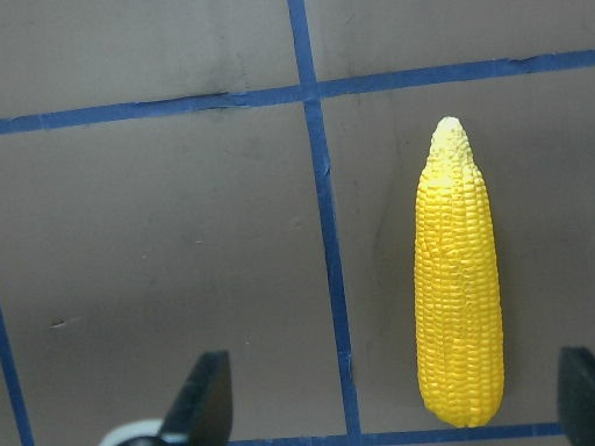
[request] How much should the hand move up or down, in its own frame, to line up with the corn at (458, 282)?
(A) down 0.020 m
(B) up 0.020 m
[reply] (A)
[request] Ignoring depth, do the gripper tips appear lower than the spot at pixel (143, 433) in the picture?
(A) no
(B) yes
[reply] (A)
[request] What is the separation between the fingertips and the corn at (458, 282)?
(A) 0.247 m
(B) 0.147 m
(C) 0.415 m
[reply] (B)
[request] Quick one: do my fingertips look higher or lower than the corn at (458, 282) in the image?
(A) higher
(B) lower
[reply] (B)
